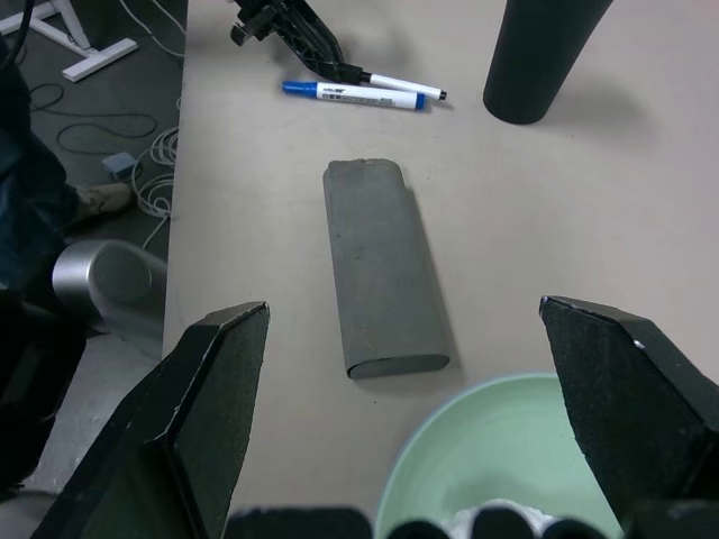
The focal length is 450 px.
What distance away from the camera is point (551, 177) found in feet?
1.060

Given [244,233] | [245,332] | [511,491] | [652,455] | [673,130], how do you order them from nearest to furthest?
[652,455] < [245,332] < [511,491] < [244,233] < [673,130]

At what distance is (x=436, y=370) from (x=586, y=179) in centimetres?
19.4

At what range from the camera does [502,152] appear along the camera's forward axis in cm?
33.5

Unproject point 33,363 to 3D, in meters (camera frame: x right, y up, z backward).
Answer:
(-0.240, -0.069, -0.332)

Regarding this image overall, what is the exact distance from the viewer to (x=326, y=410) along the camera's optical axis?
0.230 metres

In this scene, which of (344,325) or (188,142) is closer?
(344,325)

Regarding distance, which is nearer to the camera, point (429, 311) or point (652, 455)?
point (652, 455)

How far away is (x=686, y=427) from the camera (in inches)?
2.42

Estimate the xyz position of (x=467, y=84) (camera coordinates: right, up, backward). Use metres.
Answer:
(0.099, 0.160, -0.379)

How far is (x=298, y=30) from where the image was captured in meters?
0.363

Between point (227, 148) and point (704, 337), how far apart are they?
338 mm

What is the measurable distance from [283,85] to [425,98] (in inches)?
4.62

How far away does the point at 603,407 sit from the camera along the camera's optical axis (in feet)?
0.259

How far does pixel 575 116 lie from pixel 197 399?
0.388m

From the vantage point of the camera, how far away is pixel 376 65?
1.281 ft

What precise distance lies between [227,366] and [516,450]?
0.186 metres

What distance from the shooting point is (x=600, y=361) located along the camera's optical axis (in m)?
0.080

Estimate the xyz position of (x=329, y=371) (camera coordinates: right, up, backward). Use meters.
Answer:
(-0.012, -0.054, -0.242)

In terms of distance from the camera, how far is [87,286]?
0.356 m

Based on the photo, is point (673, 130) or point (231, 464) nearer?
point (231, 464)

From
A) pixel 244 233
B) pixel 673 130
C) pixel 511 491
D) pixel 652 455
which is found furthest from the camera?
pixel 673 130

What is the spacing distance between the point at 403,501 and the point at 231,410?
148 mm
